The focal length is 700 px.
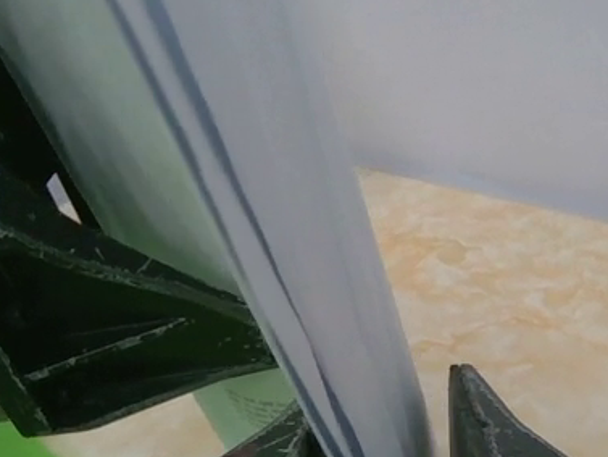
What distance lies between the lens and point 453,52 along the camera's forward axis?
546 mm

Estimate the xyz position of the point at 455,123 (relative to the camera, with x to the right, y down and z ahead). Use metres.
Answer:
(0.129, -0.088, 0.581)

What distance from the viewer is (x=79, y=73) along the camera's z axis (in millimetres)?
191

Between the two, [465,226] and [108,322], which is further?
[465,226]

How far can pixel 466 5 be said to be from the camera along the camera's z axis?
1.691 ft

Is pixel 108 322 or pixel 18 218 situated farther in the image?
pixel 108 322

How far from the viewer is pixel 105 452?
44.2 centimetres

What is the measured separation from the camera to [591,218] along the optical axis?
51.8 cm

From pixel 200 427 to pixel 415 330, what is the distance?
0.486 ft

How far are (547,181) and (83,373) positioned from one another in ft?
1.37

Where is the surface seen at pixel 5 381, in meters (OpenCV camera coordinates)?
(-0.081, 0.043, 0.205)

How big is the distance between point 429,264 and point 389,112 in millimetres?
178

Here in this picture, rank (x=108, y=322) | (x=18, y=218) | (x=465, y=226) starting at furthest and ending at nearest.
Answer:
1. (x=465, y=226)
2. (x=108, y=322)
3. (x=18, y=218)

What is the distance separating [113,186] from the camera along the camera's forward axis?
0.21m

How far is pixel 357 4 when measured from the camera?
600mm

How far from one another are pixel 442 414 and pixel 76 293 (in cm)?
24.5

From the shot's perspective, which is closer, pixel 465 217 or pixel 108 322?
pixel 108 322

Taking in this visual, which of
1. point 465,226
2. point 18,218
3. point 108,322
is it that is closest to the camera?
point 18,218

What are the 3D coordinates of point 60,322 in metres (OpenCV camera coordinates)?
(-0.067, 0.027, 0.207)

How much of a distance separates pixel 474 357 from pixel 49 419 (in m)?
0.27

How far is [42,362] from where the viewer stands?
208mm

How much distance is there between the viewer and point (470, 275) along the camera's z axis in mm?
489

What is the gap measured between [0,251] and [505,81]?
41.9 centimetres
